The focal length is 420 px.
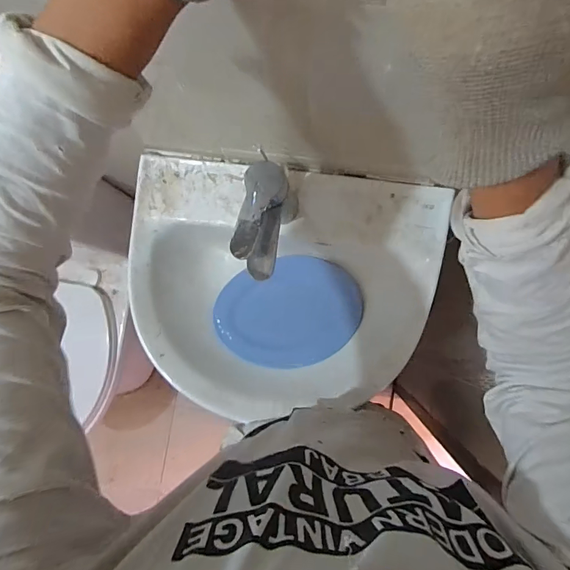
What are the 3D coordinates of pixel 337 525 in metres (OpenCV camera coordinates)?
(0.034, 0.154, 0.271)

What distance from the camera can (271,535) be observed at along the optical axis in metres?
0.245

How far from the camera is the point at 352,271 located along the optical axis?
2.301 feet

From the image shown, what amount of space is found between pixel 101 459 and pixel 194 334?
2.868 feet

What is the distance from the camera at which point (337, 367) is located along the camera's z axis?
0.678 m

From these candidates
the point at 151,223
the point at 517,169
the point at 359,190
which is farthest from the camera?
the point at 151,223

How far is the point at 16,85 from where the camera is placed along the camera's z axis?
0.729 ft

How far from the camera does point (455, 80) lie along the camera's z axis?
7.42 inches

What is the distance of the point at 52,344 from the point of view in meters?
0.273

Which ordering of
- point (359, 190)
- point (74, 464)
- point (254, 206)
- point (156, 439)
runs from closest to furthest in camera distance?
1. point (74, 464)
2. point (254, 206)
3. point (359, 190)
4. point (156, 439)

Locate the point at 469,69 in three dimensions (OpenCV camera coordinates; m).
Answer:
(0.080, -0.093, 0.183)

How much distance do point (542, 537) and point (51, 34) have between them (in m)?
0.405

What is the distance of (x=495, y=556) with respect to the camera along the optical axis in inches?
9.86

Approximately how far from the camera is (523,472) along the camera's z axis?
0.300 meters

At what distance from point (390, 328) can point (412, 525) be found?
405 mm

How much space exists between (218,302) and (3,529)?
0.561m

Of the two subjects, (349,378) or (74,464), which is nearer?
(74,464)

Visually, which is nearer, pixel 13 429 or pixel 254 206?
pixel 13 429

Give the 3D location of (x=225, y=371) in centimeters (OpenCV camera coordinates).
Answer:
(-9.6, 14.0, 68.4)

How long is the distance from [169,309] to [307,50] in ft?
1.452

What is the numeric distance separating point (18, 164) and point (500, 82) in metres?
0.245

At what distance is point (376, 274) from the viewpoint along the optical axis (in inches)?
25.84

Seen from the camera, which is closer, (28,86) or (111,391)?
(28,86)
